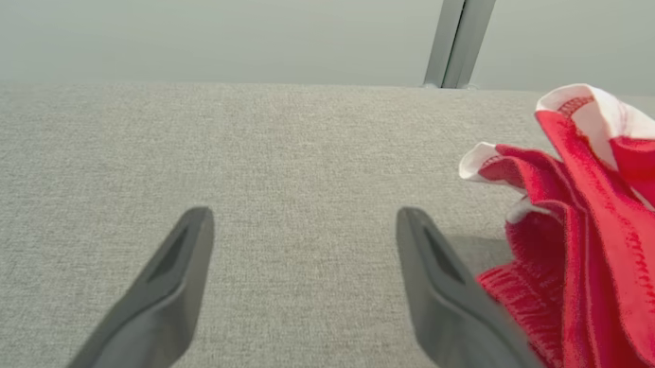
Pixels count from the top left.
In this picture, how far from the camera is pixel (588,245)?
13.8 cm

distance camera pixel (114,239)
21.4 cm

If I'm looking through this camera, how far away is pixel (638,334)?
11.4 cm

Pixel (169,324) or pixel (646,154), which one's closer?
Pixel (169,324)

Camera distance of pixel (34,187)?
24.1 cm

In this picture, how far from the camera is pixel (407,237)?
10.2 cm

